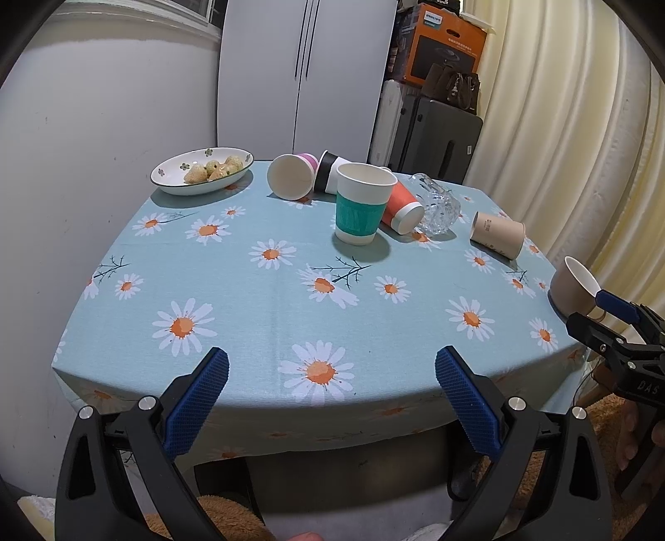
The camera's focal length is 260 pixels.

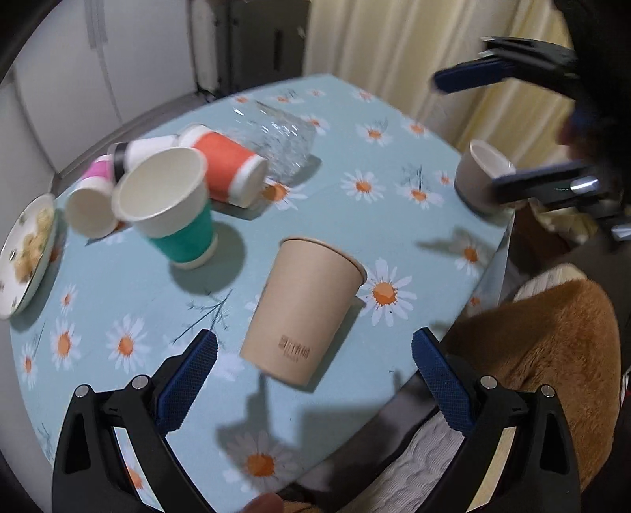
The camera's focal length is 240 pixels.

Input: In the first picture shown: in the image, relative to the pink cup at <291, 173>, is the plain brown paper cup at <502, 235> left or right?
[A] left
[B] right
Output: [B]
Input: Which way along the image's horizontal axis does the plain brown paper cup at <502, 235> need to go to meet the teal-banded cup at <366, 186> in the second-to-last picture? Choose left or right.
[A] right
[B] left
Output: [B]
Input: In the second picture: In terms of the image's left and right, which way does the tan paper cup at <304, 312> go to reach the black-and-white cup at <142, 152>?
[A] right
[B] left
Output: [B]
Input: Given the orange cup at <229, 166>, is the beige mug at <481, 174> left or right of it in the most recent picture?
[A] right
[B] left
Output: [A]
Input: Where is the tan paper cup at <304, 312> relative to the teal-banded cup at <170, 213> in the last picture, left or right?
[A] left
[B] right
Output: [B]
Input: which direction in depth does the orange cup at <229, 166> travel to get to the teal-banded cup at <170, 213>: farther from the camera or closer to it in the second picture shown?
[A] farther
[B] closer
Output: [B]
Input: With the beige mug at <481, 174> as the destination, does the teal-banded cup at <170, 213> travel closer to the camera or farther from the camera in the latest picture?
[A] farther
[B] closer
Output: [A]
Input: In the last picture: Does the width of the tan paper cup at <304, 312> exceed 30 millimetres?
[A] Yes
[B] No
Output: [A]
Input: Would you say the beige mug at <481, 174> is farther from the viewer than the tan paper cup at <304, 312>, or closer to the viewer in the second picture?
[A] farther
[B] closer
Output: [A]
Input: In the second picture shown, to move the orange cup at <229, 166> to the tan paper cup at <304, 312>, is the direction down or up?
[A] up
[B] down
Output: [B]
